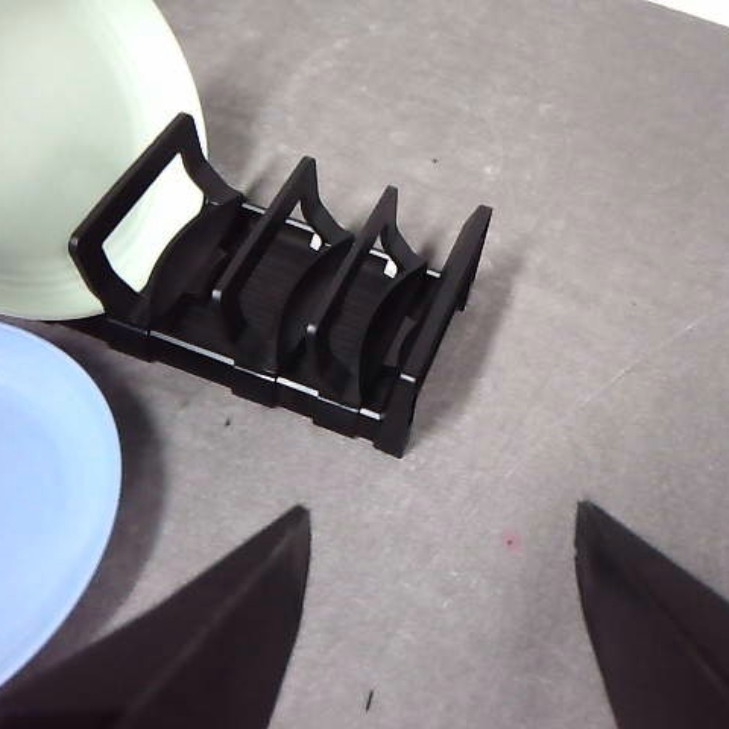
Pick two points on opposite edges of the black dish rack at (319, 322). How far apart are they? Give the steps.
Actual span ≈ 17.2 cm
Edge pixels: (102, 200), (443, 332)
Span in pixels = sqrt((443 - 102)^2 + (332 - 200)^2) = 366 px
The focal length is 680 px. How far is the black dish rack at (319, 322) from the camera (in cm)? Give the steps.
Depth = focal length * actual span / span in pixels = 680 * 17.2 / 366 = 32.0 cm
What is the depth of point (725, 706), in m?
0.069
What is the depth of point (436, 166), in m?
0.484
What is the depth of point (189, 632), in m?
0.080
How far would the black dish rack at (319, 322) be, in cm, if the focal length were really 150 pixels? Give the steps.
Depth = focal length * actual span / span in pixels = 150 * 17.2 / 366 = 7.0 cm
